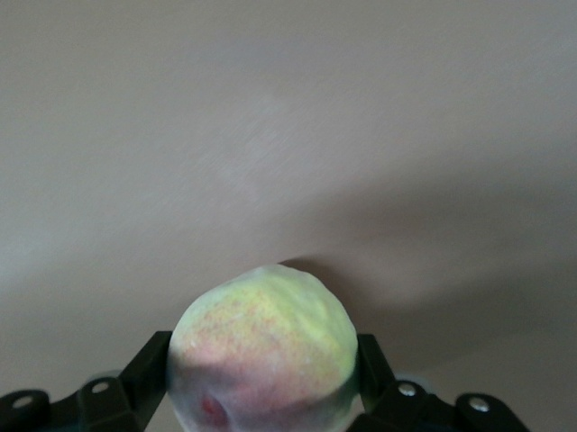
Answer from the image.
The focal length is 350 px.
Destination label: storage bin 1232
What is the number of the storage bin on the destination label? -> 1232
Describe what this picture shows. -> A black two-fingered gripper holds a round yellow-green and reddish fruit that looks like a peach, in front of a plain greyish surface with a shadow on it.
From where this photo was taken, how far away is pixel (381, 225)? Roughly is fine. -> 17 centimetres
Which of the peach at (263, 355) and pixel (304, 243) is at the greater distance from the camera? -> Pixel (304, 243)
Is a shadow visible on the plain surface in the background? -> Yes, there is
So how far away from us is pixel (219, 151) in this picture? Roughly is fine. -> 18 centimetres
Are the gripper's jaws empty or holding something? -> Holding something
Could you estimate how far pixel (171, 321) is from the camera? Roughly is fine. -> 20 centimetres
